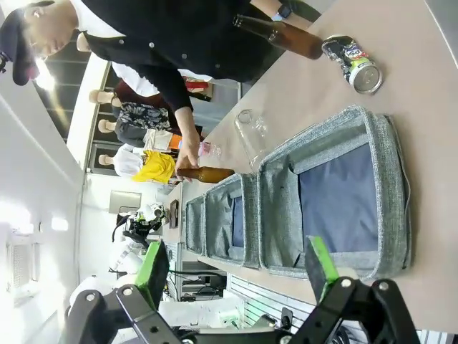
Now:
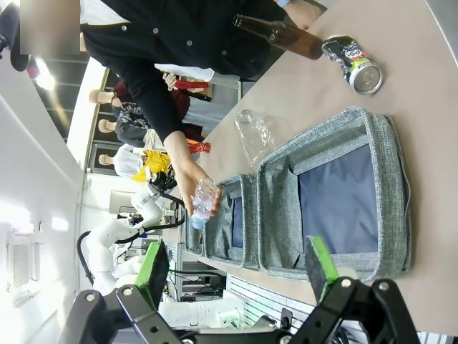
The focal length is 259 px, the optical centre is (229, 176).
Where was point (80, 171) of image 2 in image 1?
[80, 171]
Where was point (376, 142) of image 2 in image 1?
[375, 141]
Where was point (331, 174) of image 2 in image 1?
[331, 173]
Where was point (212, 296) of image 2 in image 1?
[213, 296]
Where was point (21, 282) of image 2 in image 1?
[21, 282]
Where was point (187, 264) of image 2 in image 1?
[188, 264]
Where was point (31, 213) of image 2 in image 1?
[32, 214]
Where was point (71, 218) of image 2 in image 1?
[71, 218]
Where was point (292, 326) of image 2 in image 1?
[292, 325]
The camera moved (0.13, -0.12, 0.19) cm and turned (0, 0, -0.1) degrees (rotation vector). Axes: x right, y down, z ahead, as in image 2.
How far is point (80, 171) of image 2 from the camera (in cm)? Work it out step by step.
In image 1: (80, 171)
Lens distortion: too large to triangulate
Depth ≈ 466.7 cm
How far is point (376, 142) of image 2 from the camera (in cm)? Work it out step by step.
In image 1: (375, 141)
Lens distortion: too large to triangulate
Depth ≈ 26.9 cm
